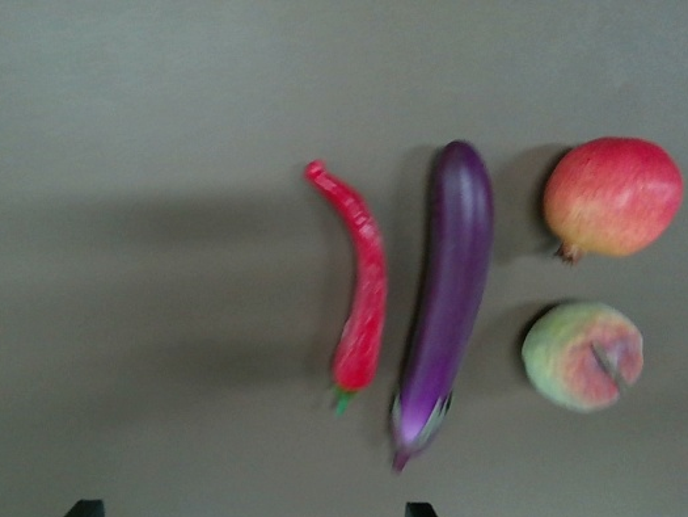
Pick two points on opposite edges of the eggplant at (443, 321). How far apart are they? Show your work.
Physical size ≈ 22.5 cm
Opposite edges: (421, 450), (473, 148)
Size in the image = sqrt((473 - 421)^2 + (450 - 148)^2) = 306 px
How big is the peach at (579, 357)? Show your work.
Physical size ≈ 8.0 cm
Opposite edges: (543, 394), (622, 315)
Size in the image = sqrt((622 - 543)^2 + (394 - 315)^2) = 112 px
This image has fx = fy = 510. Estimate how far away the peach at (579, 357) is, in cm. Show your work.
Distance from the camera = focal length * physical size / size in the image = 510 * 8.0 / 112 = 36.4 cm
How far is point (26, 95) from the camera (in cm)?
28.2
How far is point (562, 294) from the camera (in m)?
0.406
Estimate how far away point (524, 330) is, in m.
0.410
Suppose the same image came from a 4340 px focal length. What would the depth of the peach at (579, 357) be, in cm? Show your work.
Distance from the camera = focal length * physical size / size in the image = 4340 * 8.0 / 112 = 310.0 cm
